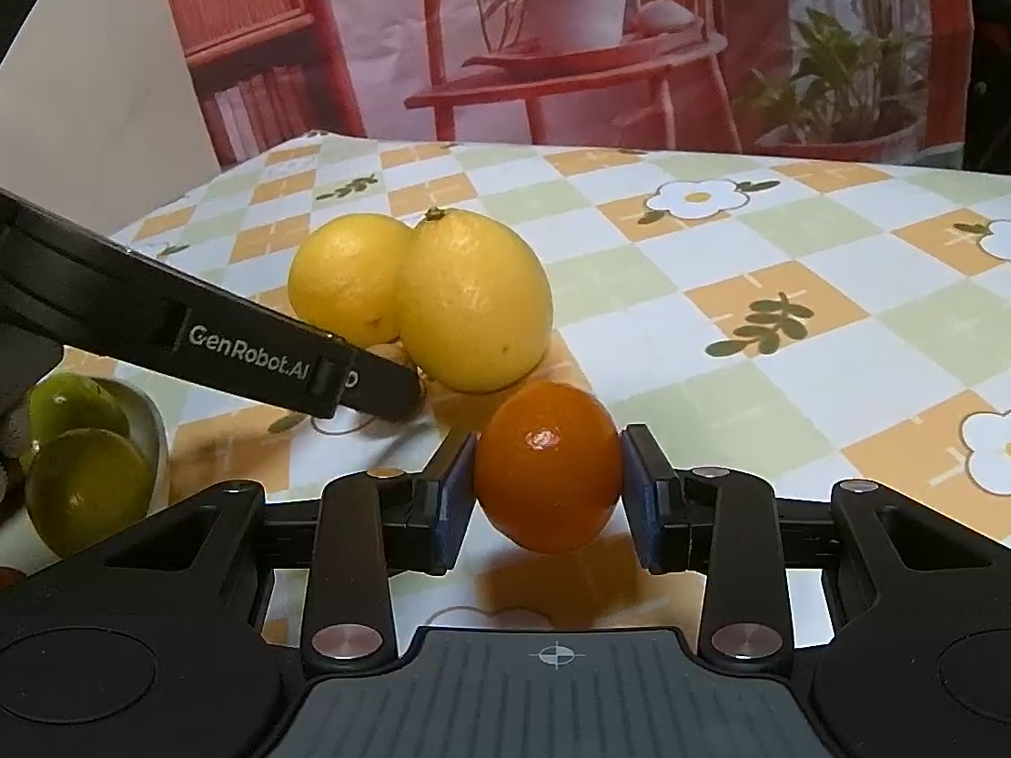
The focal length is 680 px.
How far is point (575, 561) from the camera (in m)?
0.169
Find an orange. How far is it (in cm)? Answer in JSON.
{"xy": [546, 462], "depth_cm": 12.9}
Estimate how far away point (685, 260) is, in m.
0.298
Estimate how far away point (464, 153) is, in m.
0.496
